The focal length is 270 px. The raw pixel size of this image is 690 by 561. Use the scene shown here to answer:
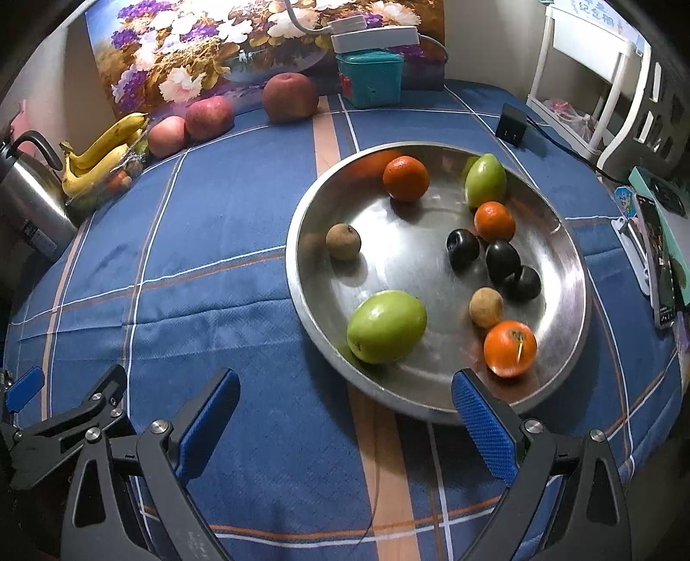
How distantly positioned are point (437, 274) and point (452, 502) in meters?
0.162

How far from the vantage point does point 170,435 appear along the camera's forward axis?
6.1 cm

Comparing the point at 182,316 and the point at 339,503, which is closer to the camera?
the point at 339,503

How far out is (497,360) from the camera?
13.7 centimetres

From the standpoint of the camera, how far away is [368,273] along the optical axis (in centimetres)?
19.3

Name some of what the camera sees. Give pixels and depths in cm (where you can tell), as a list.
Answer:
- big green fruit [386, 326]: 13.3 cm
- round steel tray [573, 275]
- flower painting [215, 47]
- phone [656, 258]
- teal box [371, 78]: 26.1 cm

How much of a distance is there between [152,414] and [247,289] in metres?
0.133

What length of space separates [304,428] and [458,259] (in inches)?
6.18

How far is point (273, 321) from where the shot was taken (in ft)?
0.593

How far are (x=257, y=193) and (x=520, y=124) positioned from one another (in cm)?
33.7

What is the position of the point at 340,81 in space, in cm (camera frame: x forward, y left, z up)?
(31.9, 0.6, 34.3)

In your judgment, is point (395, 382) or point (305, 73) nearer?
point (395, 382)

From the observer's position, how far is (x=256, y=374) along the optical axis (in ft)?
0.544

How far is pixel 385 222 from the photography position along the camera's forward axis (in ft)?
0.692

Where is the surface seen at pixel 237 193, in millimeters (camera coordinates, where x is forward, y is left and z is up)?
(242, 109, 106)

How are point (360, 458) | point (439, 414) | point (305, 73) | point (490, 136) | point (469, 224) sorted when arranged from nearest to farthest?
point (439, 414), point (360, 458), point (469, 224), point (490, 136), point (305, 73)

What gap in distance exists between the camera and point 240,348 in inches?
6.87

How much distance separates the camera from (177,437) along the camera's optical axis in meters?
0.060
